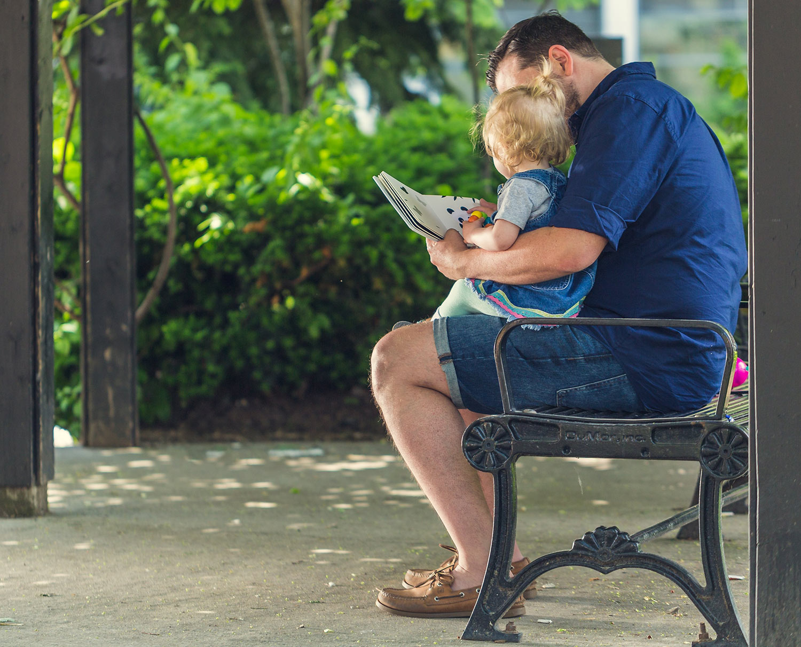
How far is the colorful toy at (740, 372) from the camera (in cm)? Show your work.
Endpoints: (739, 357), (733, 388)
True span: about 9.7 cm
Apparent span = sqrt((739 - 733)^2 + (388 - 357)^2) = 32 px
Focal length: about 2060 px
Distance = focal length * true span / apparent span = 2060 * 9.7 / 32 = 624.4 cm
